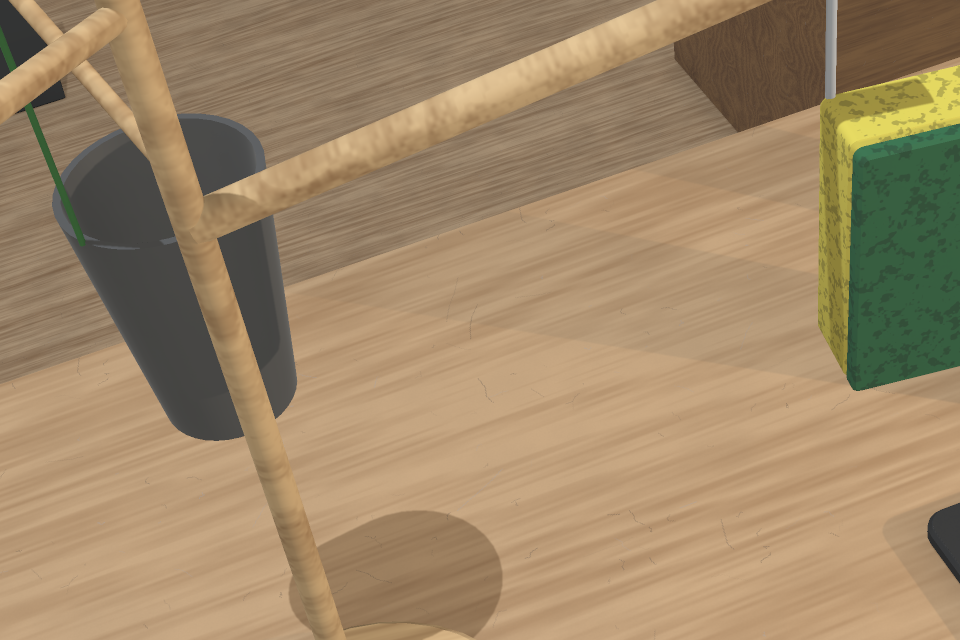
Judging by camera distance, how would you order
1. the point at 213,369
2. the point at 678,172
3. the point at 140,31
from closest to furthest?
the point at 140,31 → the point at 213,369 → the point at 678,172

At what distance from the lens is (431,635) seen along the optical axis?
671 mm

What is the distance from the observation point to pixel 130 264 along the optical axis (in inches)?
21.38

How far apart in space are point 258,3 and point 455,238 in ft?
5.592

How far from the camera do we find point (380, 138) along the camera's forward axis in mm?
431

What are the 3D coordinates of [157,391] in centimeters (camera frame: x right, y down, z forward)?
(-12.1, 2.7, 60.7)

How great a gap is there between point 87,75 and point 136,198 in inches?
6.47

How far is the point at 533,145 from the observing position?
2.136 meters

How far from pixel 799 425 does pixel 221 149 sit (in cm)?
30.7

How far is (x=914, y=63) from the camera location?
5.884 ft

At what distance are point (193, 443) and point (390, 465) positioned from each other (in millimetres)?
102

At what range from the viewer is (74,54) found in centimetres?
37.4

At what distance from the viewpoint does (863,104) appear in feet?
1.475

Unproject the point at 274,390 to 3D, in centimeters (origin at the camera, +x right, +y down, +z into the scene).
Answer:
(-7.8, 2.7, 61.2)

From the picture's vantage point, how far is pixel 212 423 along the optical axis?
609 mm

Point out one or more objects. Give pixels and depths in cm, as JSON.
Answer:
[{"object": "cup", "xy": [161, 279], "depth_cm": 54.8}]

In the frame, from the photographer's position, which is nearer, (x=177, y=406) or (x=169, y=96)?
(x=169, y=96)
